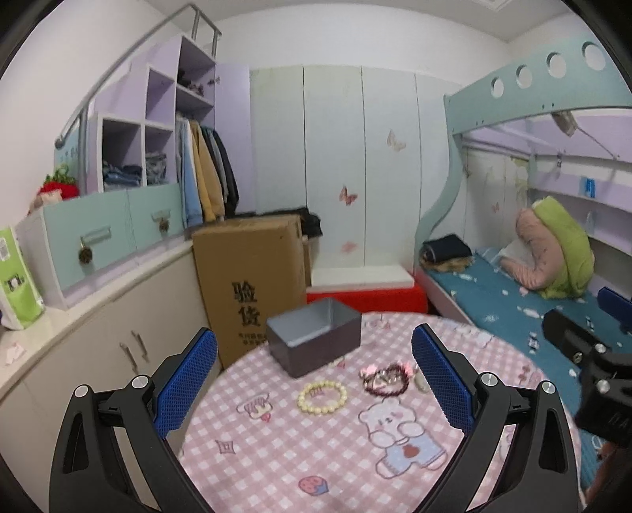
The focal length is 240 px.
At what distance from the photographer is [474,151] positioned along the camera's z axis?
4.593ft

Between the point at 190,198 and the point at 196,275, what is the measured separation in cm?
36.7

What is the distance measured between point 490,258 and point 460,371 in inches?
75.23

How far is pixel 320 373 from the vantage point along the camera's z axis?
1.201 ft

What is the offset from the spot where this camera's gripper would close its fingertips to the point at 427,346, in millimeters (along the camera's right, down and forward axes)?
(50, 1, -39)

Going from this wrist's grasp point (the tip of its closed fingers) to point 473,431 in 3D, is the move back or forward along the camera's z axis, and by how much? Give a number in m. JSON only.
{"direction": "back", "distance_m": 0.088}

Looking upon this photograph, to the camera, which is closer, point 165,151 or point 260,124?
point 165,151

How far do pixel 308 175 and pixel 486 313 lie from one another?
4.363ft

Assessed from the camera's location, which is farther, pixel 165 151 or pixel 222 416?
pixel 165 151

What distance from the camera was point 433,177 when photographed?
1502 mm

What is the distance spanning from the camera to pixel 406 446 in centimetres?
21.6

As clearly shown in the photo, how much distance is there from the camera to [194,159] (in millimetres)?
1026

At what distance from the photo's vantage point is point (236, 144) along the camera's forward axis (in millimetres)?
1411

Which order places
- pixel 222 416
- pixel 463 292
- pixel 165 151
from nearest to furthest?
pixel 222 416
pixel 165 151
pixel 463 292

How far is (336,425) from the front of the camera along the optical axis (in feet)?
0.87

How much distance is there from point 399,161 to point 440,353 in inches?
65.81

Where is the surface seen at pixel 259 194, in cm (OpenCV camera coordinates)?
(-35.7, -46.5, 158.9)

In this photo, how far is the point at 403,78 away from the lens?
1.28 metres

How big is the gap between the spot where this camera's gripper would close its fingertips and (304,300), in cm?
117.4

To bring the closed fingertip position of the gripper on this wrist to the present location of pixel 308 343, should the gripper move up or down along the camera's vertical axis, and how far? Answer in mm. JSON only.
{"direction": "down", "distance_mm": 85}

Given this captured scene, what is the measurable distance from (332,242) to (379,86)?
3.881ft

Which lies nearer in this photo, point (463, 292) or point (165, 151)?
point (165, 151)

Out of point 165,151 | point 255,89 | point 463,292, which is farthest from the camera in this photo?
point 255,89

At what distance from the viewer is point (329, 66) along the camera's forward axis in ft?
4.21

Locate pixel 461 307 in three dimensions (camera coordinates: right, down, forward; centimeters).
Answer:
(74.3, 22.1, 104.0)

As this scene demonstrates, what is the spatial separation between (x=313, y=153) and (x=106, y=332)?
148.4 centimetres

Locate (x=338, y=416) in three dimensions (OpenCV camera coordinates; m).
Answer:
(0.036, 0.205, 0.278)
